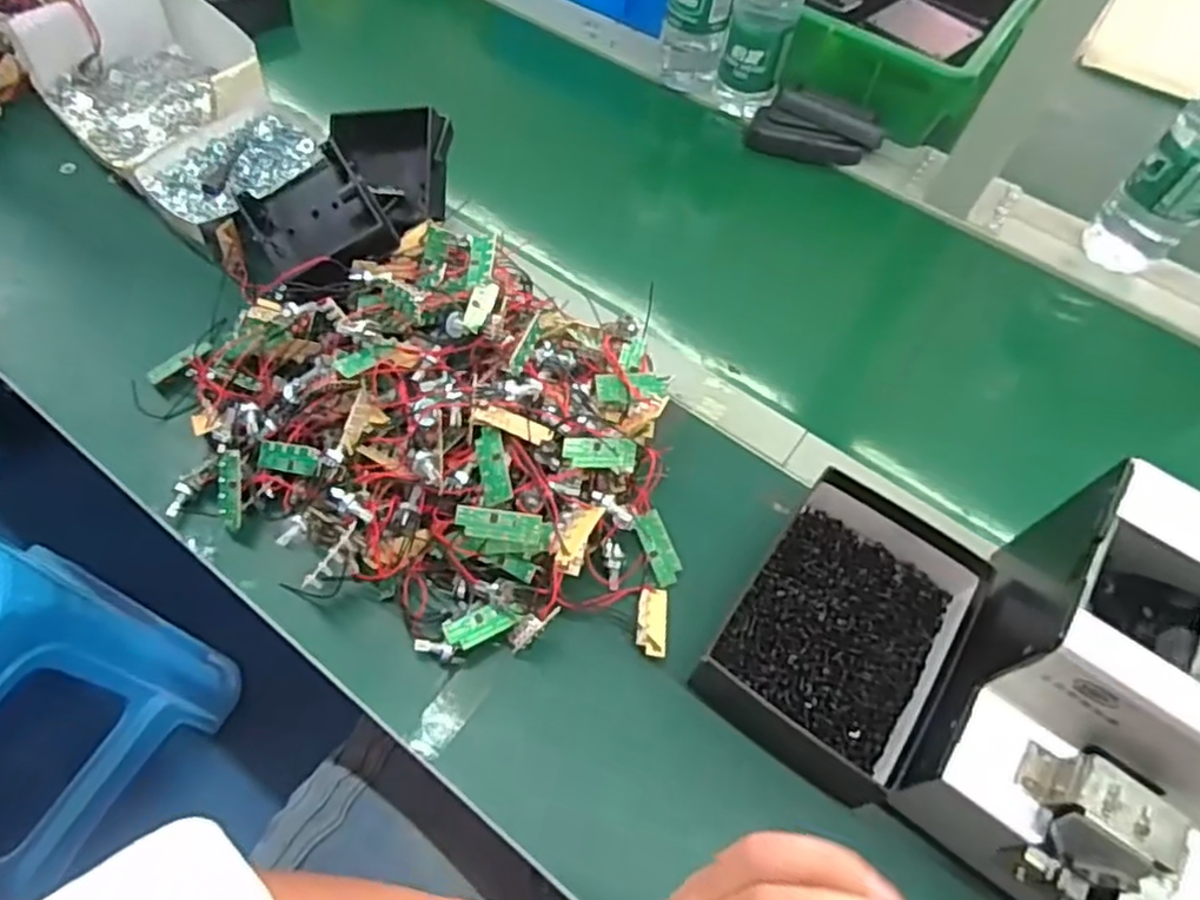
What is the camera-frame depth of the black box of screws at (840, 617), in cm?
46.7
